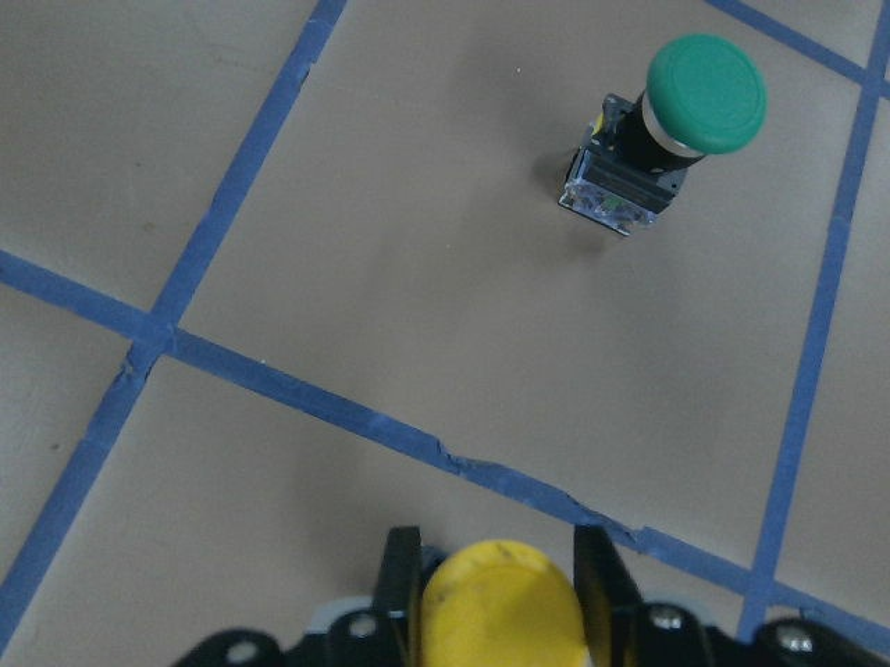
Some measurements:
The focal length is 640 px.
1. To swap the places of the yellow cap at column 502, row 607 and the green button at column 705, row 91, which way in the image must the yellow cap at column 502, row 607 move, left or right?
right
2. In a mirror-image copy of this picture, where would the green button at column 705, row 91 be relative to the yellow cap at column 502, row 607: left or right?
left
